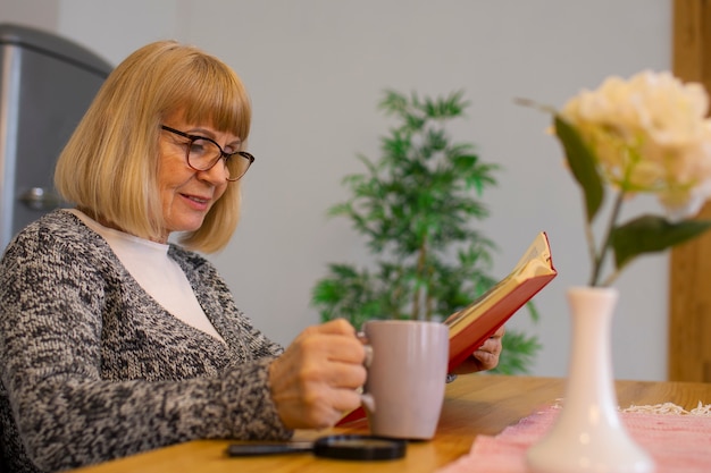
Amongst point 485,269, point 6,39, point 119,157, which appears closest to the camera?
point 119,157

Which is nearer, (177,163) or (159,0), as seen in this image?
(177,163)

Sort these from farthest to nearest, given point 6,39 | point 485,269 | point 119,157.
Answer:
point 485,269 → point 6,39 → point 119,157

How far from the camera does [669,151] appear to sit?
1.92ft

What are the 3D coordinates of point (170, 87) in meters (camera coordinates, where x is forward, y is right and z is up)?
(1.33, -0.29, 0.23)

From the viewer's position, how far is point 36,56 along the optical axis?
286 cm

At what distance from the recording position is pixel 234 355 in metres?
1.33

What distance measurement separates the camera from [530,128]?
3506mm

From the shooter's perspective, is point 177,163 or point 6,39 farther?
point 6,39

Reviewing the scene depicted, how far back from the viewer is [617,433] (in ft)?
2.00

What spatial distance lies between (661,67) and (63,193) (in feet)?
8.76

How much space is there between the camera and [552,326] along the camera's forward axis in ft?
11.2

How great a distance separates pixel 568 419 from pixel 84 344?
0.61 metres

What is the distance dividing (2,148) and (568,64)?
2.19 metres

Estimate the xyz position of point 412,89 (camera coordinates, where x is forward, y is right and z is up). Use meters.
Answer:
(3.67, 0.25, 0.64)

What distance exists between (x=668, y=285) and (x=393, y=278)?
108cm

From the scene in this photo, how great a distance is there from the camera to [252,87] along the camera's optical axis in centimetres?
390

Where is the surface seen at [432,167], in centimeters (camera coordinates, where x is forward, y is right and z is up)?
(346, 31, 28)

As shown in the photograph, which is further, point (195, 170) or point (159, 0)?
point (159, 0)

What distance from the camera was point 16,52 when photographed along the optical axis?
281 cm

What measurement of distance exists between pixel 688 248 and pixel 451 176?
3.23ft

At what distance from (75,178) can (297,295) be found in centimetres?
250

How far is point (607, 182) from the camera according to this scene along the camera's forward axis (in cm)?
62
